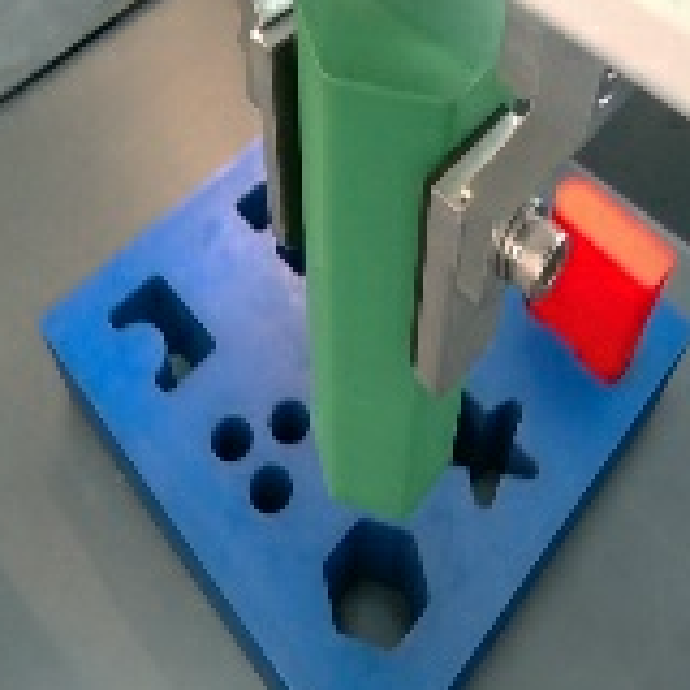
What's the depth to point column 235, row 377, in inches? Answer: 12.3
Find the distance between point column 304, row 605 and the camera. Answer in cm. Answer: 26.3
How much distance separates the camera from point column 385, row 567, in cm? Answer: 30.4
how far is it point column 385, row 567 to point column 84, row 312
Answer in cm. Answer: 17.4
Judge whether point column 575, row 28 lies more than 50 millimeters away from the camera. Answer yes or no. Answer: yes
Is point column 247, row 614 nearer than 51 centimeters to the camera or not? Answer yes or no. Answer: yes
